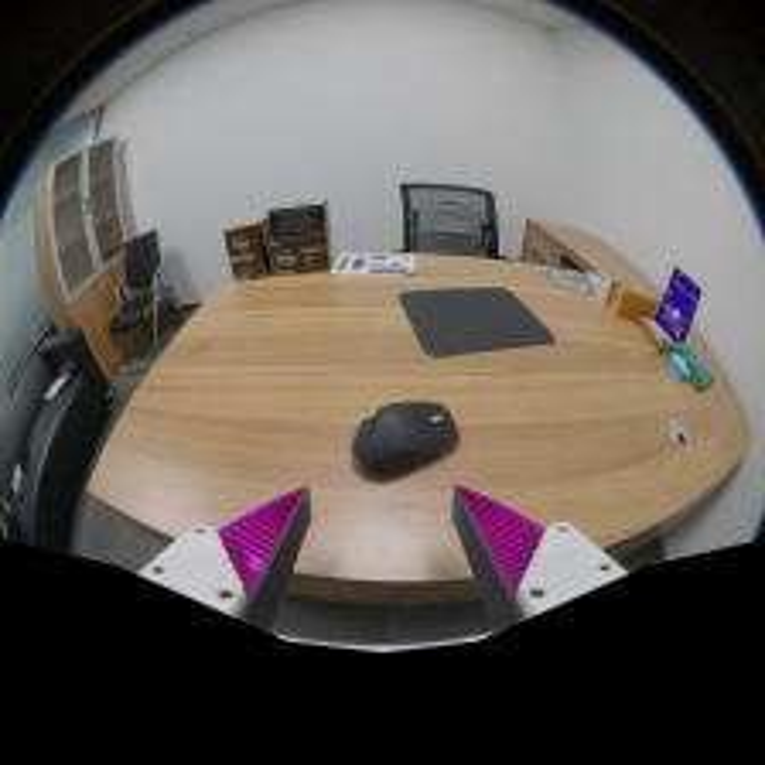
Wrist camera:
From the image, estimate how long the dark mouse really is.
Approximately 0.114 m
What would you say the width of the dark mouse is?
Approximately 0.070 m
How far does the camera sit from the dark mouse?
Approximately 0.287 m
